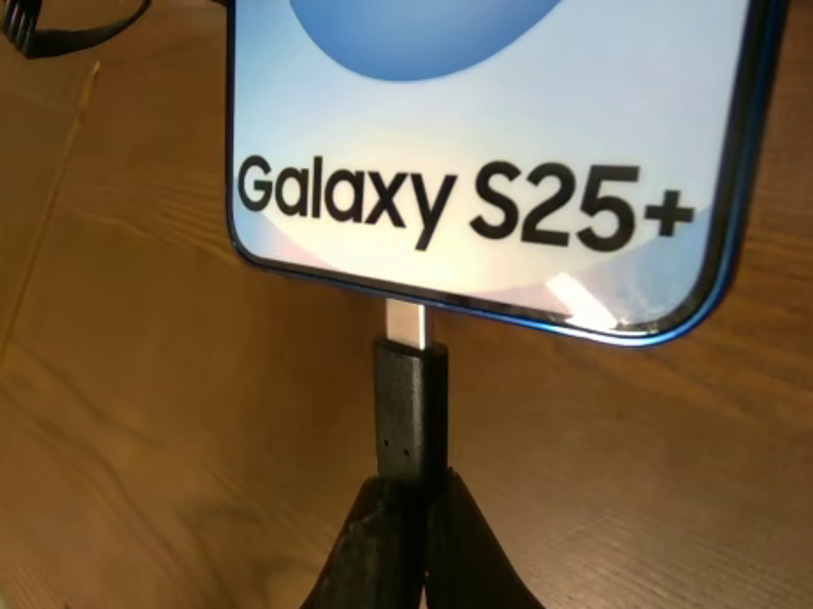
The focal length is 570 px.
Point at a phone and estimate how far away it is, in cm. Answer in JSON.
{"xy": [494, 150], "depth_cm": 7.2}
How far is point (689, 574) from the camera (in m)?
0.265
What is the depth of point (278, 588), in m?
0.409
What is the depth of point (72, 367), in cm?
65.5
